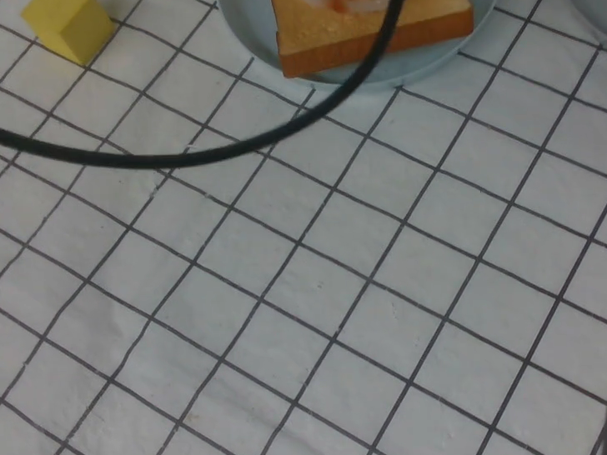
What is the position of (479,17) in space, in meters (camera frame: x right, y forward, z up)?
(0.110, 0.474, 0.131)

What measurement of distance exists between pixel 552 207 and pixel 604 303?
63 mm

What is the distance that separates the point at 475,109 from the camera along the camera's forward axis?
1.518 feet

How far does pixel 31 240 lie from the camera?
477 millimetres

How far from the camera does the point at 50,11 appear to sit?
509 millimetres

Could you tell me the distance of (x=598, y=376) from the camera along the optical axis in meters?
0.38

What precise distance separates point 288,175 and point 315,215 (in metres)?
0.03

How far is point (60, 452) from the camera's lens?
16.34 inches

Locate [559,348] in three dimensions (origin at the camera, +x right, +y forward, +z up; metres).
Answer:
(0.135, 0.391, -0.064)

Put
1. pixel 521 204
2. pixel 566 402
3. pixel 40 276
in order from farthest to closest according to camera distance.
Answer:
pixel 40 276 > pixel 521 204 > pixel 566 402

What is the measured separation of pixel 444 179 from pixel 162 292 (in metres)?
0.18

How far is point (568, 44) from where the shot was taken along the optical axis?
471mm

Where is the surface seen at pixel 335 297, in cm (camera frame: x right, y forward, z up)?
(1.8, 42.6, -3.9)

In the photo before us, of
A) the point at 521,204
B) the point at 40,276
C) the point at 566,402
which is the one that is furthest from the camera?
the point at 40,276

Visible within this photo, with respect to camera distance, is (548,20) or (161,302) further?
(548,20)

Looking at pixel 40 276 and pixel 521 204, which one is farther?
pixel 40 276

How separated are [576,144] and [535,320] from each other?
11.3 centimetres

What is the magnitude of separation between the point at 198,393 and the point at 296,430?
0.06 meters

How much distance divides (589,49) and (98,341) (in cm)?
34.5

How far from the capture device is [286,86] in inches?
19.45

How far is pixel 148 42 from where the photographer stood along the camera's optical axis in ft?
1.74

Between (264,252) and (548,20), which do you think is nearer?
(264,252)

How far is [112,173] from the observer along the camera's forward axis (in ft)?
1.60
